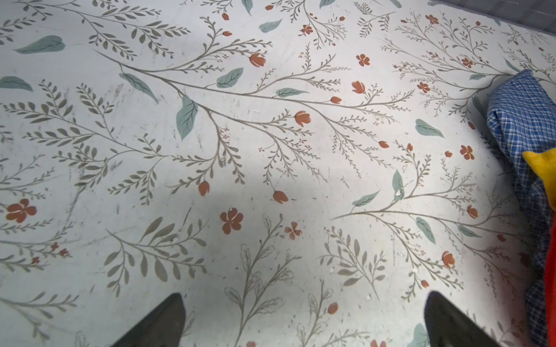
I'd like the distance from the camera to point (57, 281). approx. 15.9 centimetres
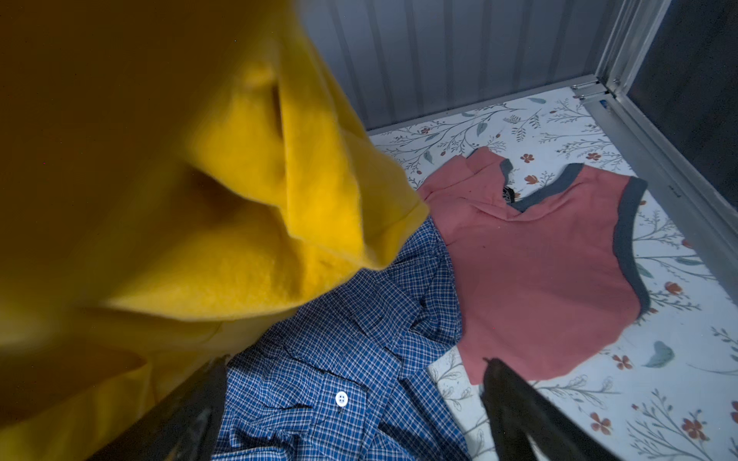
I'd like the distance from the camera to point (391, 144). approx. 48.8 centimetres
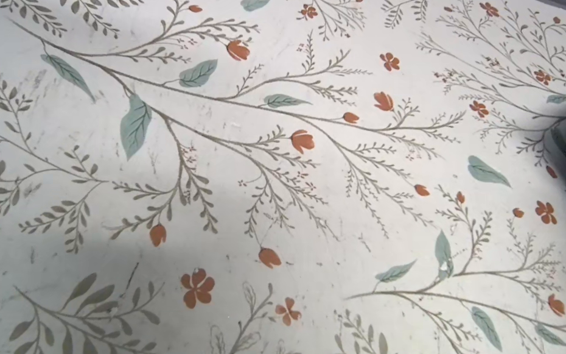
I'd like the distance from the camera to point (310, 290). approx. 21.0 centimetres
